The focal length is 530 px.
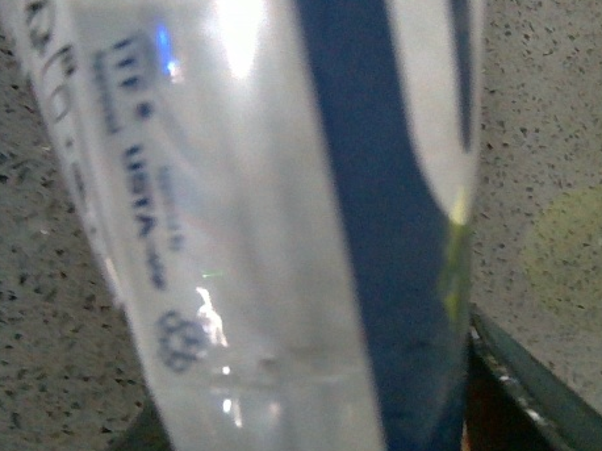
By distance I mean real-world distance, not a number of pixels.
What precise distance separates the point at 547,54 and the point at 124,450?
0.163m

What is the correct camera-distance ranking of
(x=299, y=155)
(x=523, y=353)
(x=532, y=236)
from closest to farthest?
(x=299, y=155) → (x=523, y=353) → (x=532, y=236)

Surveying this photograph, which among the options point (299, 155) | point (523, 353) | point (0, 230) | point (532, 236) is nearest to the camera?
point (299, 155)

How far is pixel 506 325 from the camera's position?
0.534ft

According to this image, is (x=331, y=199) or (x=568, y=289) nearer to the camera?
(x=331, y=199)

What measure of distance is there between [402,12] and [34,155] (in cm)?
8.1

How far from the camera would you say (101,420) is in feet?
0.364

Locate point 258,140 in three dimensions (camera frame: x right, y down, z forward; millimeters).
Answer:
(-5, -10, 58)

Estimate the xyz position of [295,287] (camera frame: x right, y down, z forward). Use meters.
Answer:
(-0.001, 0.007, 0.062)

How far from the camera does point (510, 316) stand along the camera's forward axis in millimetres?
163

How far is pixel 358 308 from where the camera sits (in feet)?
0.208

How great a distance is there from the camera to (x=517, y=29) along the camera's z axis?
158mm

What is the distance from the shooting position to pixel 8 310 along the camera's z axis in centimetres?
10.4

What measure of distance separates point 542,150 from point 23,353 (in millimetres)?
153

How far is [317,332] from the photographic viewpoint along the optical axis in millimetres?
63

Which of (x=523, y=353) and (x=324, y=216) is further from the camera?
(x=523, y=353)

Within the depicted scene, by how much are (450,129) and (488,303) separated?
106 mm

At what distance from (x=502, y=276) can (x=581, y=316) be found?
0.038m

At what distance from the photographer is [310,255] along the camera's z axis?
0.061 metres

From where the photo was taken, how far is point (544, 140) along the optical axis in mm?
164

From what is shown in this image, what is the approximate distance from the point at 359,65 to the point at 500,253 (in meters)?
0.117

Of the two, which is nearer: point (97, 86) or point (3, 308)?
point (97, 86)

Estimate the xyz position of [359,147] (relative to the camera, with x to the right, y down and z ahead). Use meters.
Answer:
(0.007, -0.009, 0.061)
